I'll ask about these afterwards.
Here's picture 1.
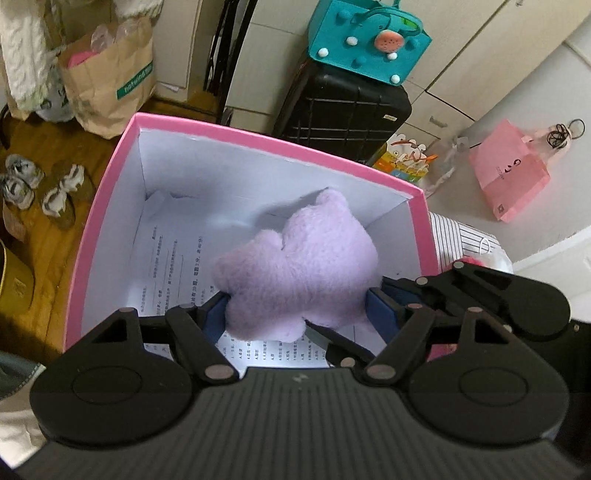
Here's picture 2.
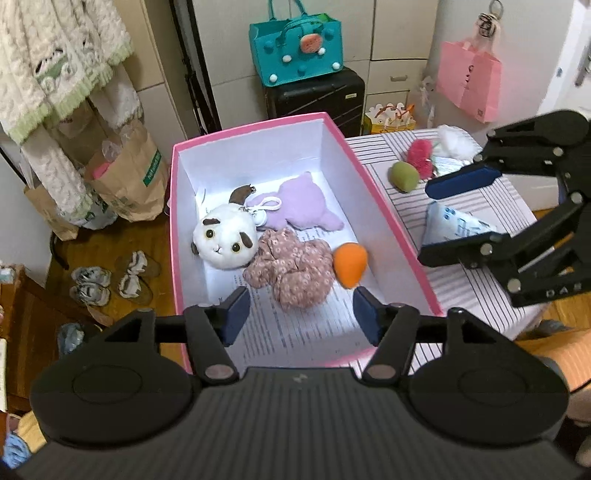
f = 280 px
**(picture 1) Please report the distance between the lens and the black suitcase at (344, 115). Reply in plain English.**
From the lens, the black suitcase at (344, 115) is about 0.742 m away.

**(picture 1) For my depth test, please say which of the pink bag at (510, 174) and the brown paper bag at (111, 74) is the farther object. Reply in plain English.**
Of the two, the pink bag at (510, 174) and the brown paper bag at (111, 74), the farther is the pink bag.

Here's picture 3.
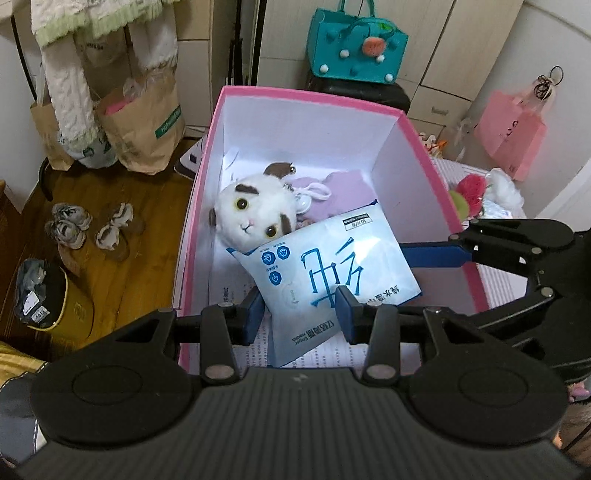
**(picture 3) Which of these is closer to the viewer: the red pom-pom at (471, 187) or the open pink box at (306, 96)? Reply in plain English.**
Looking at the red pom-pom at (471, 187) and the open pink box at (306, 96), the camera sits closer to the open pink box.

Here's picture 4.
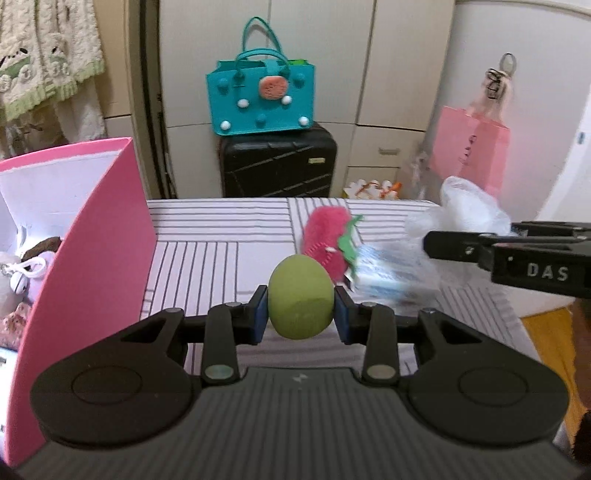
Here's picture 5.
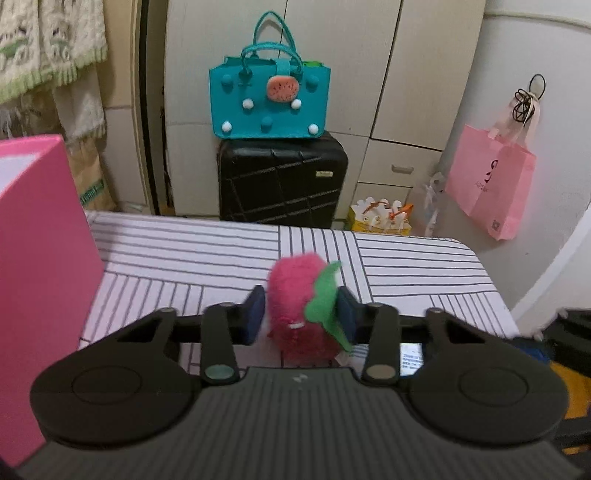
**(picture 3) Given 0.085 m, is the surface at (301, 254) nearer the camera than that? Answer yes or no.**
no

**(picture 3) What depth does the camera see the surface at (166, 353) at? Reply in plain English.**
The camera sees the surface at (166, 353) at a depth of 0.069 m.

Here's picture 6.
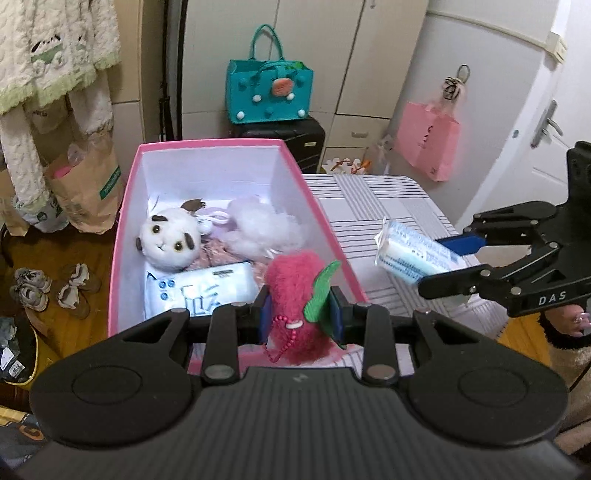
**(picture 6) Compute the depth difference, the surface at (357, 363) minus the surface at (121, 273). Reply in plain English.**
Relative to the surface at (121, 273), the surface at (357, 363) is further back by 0.078 m.

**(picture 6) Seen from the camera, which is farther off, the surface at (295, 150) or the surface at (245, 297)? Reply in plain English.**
Between the surface at (295, 150) and the surface at (245, 297), the more distant from the lens is the surface at (295, 150).

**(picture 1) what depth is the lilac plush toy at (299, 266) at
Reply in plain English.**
Judging by eye, the lilac plush toy at (299, 266) is 0.143 m from the camera.

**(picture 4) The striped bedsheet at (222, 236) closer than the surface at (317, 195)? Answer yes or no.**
yes

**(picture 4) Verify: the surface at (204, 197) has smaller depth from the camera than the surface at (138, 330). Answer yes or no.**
no

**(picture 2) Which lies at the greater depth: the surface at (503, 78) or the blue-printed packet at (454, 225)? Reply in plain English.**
Given the surface at (503, 78) and the blue-printed packet at (454, 225), the farther one from the lens is the surface at (503, 78).

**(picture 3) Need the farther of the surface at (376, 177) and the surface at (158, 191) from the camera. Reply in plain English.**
Of the surface at (376, 177) and the surface at (158, 191), the camera is farther from the surface at (158, 191).

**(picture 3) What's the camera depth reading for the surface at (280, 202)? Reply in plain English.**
The distance between the lens and the surface at (280, 202) is 0.229 m.

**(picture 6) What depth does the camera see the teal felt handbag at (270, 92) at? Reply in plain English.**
The teal felt handbag at (270, 92) is at a depth of 0.852 m.

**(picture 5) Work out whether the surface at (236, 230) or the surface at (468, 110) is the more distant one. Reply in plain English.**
Of the pair the surface at (236, 230) and the surface at (468, 110), the one farther out is the surface at (468, 110).

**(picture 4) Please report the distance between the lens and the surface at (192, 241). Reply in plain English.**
The camera is separated from the surface at (192, 241) by 0.256 m.

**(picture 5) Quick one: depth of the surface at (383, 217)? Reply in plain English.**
From the lens, the surface at (383, 217) is about 1.049 m away.

